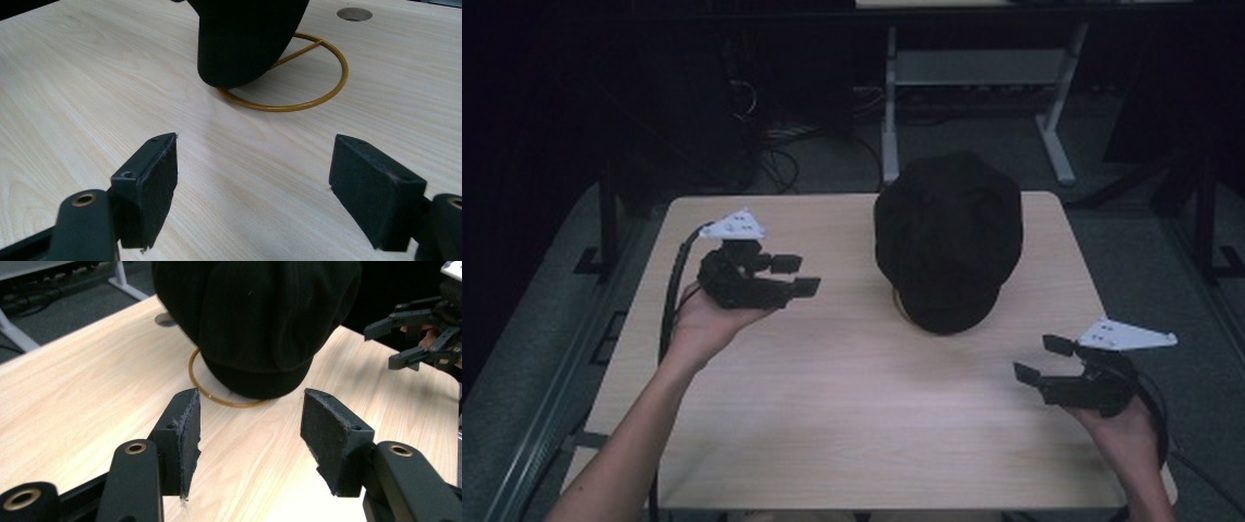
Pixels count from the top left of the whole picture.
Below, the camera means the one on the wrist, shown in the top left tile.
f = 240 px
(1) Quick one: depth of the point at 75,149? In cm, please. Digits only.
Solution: 22.2
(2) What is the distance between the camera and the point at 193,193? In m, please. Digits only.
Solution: 0.182
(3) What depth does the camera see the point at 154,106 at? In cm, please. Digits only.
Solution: 25.3
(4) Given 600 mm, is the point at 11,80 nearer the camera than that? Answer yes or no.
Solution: Yes.
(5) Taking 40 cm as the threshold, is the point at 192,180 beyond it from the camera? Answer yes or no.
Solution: No.
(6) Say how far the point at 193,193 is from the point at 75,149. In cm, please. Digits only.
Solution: 12.9
